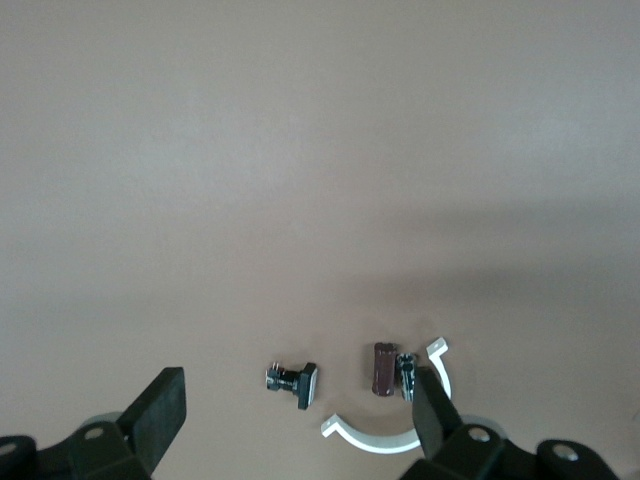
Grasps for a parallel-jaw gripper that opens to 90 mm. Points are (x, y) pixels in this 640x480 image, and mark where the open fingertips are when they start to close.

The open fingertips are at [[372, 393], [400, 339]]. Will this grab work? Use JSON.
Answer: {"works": true}

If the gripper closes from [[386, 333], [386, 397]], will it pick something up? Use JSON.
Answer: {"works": true}

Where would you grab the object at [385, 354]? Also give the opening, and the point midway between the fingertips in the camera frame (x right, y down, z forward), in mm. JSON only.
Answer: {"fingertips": [[365, 379], [400, 375]], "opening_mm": 46, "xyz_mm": [77, 173, 502]}

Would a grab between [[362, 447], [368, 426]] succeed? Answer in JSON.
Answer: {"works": true}

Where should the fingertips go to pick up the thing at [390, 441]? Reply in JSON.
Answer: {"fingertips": [[348, 447], [365, 420]]}

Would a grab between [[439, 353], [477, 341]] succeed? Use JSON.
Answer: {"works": false, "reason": "finger_hits_object"}

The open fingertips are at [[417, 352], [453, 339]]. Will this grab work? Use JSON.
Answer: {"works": true}

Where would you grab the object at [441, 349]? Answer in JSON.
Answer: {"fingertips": [[418, 357], [448, 355]]}

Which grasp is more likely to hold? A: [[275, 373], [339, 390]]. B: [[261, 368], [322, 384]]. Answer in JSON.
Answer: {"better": "B", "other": "finger_hits_object"}

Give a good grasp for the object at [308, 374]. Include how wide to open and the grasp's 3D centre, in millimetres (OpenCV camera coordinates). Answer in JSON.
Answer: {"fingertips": [[292, 364], [295, 406]], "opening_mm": 60, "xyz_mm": [-39, 186, 510]}

